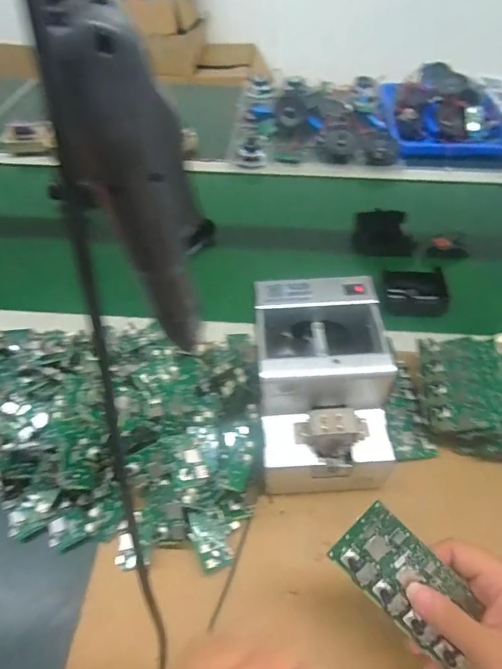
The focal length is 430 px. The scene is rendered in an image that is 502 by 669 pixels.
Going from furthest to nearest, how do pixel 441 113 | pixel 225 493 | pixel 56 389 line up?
pixel 441 113, pixel 56 389, pixel 225 493

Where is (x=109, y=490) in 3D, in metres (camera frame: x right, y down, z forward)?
(-0.144, 0.159, 0.439)

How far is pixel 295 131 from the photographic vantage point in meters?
0.98

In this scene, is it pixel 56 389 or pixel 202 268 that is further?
pixel 202 268

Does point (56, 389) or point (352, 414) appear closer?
point (352, 414)

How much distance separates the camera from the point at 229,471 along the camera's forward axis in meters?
0.45

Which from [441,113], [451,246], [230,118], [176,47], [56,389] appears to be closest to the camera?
[56,389]

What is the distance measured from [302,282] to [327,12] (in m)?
2.42

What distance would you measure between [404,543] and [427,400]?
8.46 inches

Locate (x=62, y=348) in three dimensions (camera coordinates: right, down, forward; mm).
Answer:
(-233, 18, 548)

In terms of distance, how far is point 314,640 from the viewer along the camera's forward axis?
370mm

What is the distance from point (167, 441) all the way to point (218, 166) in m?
0.61

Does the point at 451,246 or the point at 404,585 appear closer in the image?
the point at 404,585

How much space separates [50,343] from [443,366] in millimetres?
477

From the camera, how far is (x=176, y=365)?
1.733 ft

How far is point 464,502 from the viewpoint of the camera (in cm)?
43.1

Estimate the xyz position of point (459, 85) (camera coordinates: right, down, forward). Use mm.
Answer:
(477, -566, 1000)

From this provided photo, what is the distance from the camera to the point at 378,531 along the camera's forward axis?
30.6 cm

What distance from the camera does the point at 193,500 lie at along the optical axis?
412 millimetres

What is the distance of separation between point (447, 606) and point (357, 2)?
105.00 inches

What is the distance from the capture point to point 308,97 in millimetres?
1002

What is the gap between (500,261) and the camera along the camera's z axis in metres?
0.68

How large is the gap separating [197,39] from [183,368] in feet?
8.02
